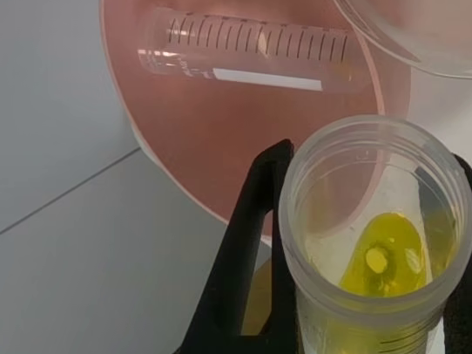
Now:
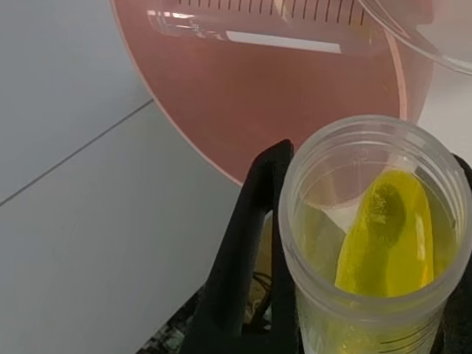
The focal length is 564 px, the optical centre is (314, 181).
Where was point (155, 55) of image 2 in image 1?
[143, 94]
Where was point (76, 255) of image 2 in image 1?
[49, 307]
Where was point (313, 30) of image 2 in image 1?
[296, 67]
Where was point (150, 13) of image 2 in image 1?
[140, 52]
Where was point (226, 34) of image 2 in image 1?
[213, 71]
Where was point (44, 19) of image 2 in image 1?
[35, 63]
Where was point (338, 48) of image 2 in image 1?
[319, 85]
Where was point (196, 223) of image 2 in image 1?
[172, 280]
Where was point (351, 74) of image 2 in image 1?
[331, 114]
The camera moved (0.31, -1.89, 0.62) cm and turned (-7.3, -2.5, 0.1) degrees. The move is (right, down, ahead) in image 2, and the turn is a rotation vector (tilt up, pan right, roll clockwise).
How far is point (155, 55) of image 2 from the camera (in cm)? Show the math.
Same point in image 1: (143, 94)
Lens distortion: small
Corrected for the turn = (143, 94) rotated by (7.3, 2.5, -0.1) degrees = (165, 20)
Shift in y = 20 − 55 = -35 px
Pixels from centre = 20 − 181 = -161 px
Depth = (focal length × move down − pixels from centre × move ahead) ÷ shift = (564 × (-1.89) − (-161) × 0.62) ÷ (-35) = (-1065.96 − (-99.82)) ÷ (-35) = -966.14 ÷ (-35) = 27.6 cm
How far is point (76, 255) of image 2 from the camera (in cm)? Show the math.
Same point in image 1: (49, 307)
Lens distortion: small
Corrected for the turn = (49, 307) rotated by (7.3, 2.5, -0.1) degrees = (83, 232)
Shift in y = 232 − 255 = -23 px
Pixels from centre = 232 − 181 = 51 px
Depth = (focal length × move down − pixels from centre × move ahead) ÷ shift = (564 × (-1.89) − 51 × 0.62) ÷ (-23) = (-1065.96 − 31.62) ÷ (-23) = -1097.58 ÷ (-23) = 47.7 cm
